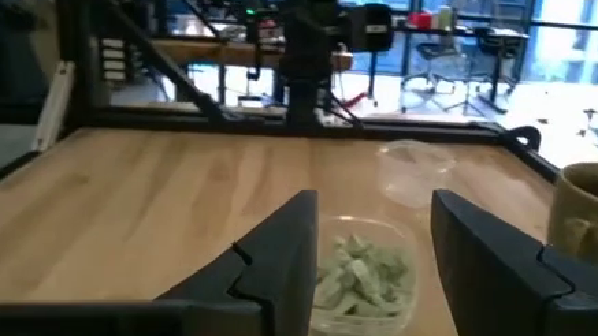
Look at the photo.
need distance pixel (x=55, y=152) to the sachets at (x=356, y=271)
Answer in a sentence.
Going straight from pixel (x=55, y=152) to the sachets at (x=356, y=271) covers 0.516 m.

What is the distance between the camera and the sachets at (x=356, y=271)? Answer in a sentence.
The estimated depth of the sachets at (x=356, y=271) from the camera is 0.326 m.

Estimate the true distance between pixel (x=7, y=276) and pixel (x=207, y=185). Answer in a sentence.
Pixel (x=7, y=276) and pixel (x=207, y=185) sit about 0.231 m from each other.

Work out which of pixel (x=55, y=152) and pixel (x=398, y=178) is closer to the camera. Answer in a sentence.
Measured from the camera, the closer of pixel (x=55, y=152) and pixel (x=398, y=178) is pixel (x=398, y=178).

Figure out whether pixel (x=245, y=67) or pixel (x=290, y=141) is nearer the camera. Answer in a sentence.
For pixel (x=290, y=141) versus pixel (x=245, y=67), closer to the camera is pixel (x=290, y=141).

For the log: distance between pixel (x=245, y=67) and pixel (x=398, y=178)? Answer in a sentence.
The Euclidean distance from pixel (x=245, y=67) to pixel (x=398, y=178) measures 1.314 m.

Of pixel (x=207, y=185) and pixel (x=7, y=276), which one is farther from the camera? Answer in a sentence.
In terms of distance to the camera, between pixel (x=7, y=276) and pixel (x=207, y=185) the larger belongs to pixel (x=207, y=185).

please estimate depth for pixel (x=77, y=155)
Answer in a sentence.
Pixel (x=77, y=155) sits 0.651 m from the camera.

